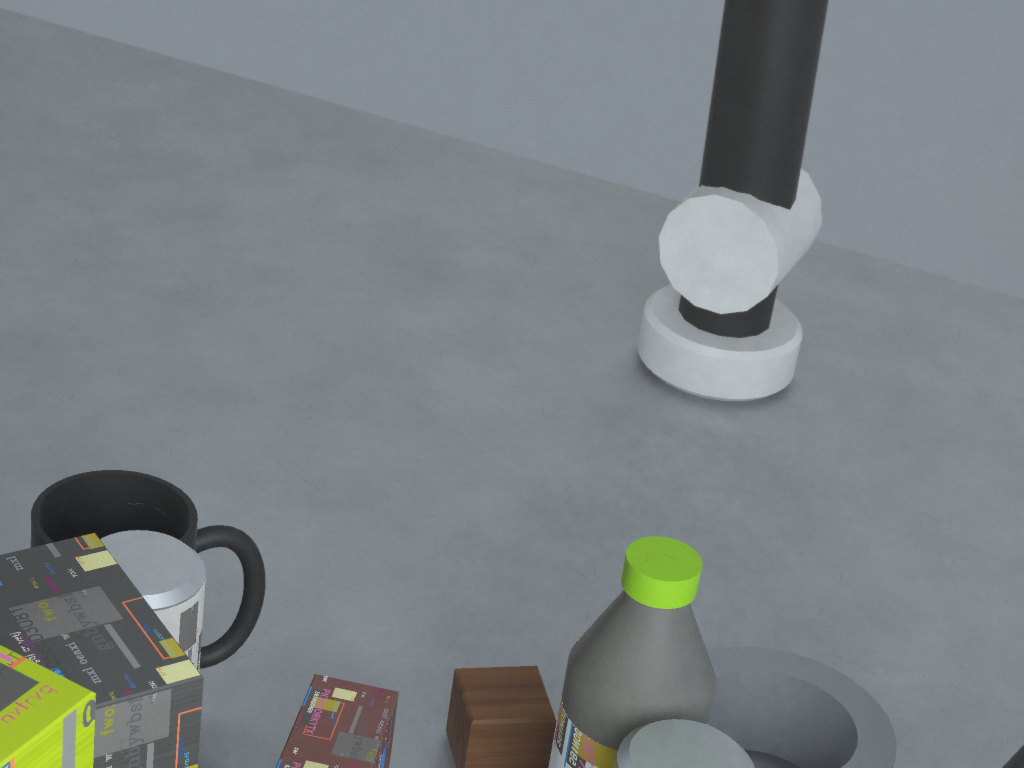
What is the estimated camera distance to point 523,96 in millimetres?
3688

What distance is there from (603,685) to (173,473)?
400 mm

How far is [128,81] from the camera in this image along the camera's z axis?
1612 millimetres

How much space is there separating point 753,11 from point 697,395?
0.787 feet

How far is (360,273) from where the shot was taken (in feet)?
4.59

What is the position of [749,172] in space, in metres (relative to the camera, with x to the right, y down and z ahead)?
(0.138, -0.123, 1.259)

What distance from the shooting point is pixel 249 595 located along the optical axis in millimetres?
987

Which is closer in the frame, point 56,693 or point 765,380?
point 56,693

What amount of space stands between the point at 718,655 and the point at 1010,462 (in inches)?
14.01

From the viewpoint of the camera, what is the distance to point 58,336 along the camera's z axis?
1282 mm

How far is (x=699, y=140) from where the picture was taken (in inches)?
142.59

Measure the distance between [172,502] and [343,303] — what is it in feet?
1.36

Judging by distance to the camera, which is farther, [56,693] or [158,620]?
[158,620]

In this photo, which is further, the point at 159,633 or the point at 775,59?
the point at 775,59

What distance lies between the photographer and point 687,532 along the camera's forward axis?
118.7 centimetres

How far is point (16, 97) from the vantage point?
1563 mm

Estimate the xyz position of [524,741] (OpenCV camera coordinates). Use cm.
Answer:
(0.6, 16.1, 97.5)
